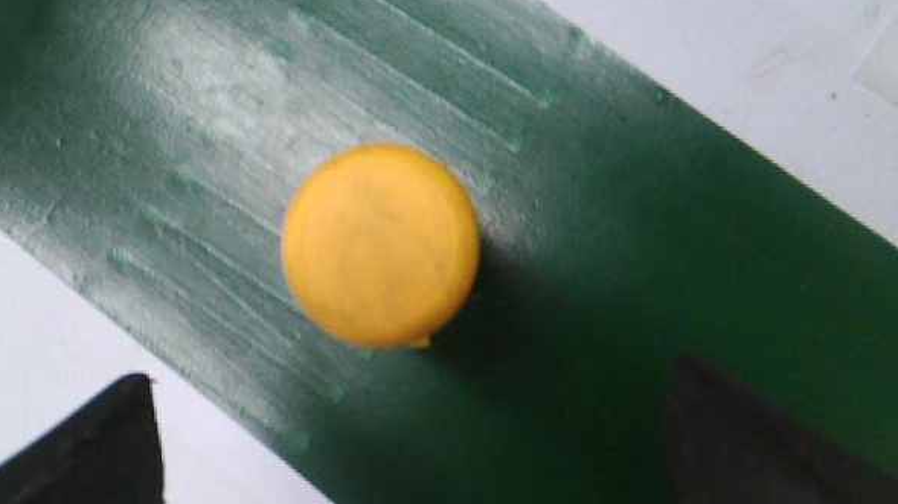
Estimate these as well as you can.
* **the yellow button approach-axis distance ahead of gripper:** 2.8 centimetres
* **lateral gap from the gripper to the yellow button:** left 0.7 centimetres
